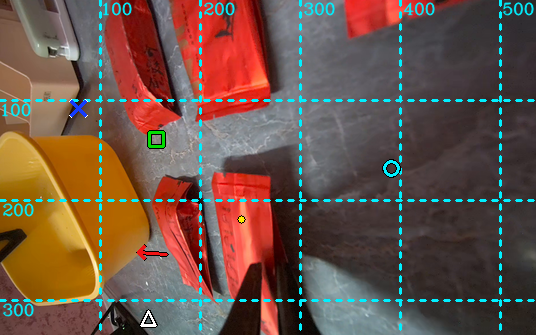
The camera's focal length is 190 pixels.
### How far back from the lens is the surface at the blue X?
30.2 cm

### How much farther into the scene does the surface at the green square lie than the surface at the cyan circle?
10.2 cm

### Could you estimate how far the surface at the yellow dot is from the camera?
10.8 cm

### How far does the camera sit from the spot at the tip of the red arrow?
23.0 cm

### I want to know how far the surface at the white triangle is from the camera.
34.8 cm

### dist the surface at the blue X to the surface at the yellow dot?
36.4 cm

